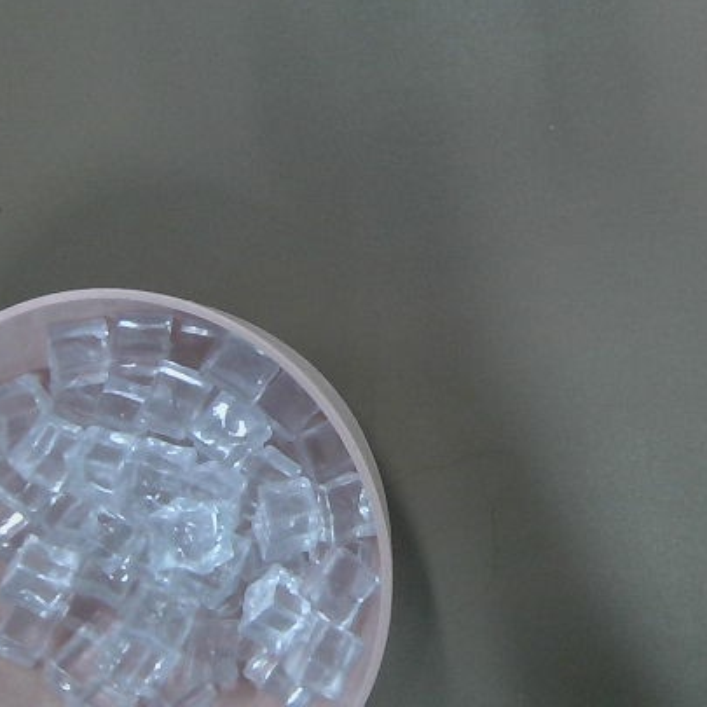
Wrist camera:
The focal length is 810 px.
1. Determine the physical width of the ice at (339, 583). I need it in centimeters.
2.6 centimeters.
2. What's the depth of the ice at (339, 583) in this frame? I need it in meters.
0.312 meters.
